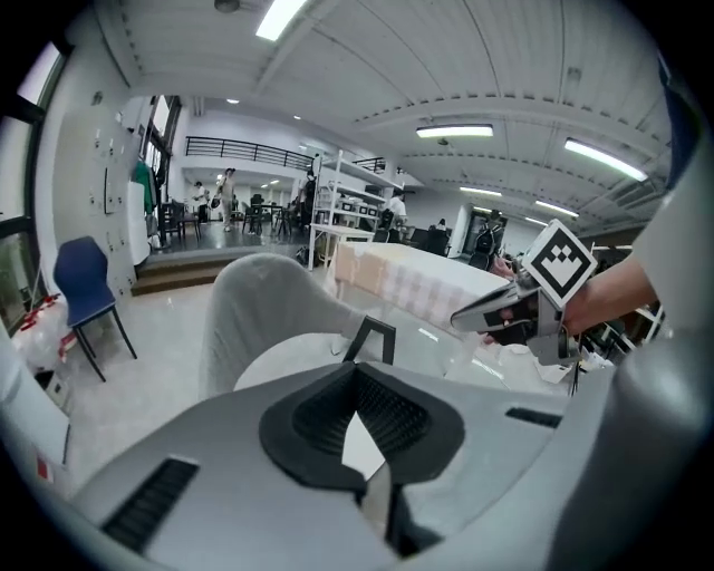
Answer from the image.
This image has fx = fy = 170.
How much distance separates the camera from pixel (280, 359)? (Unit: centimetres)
102.9 cm.
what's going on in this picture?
it's a fisheye view from a gripper in a big bright room with chairs, tables and shelves, a few people in the background, and someone's arm reaching in on the right with another device that has a black and white marker on it.
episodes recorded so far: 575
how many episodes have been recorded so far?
575 episodes have been recorded so far.
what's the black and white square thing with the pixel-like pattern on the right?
a visual tracking marker
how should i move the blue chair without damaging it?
get a firm hold on its backrest or seat and lift it rather than dragging its thin legs across the floor.
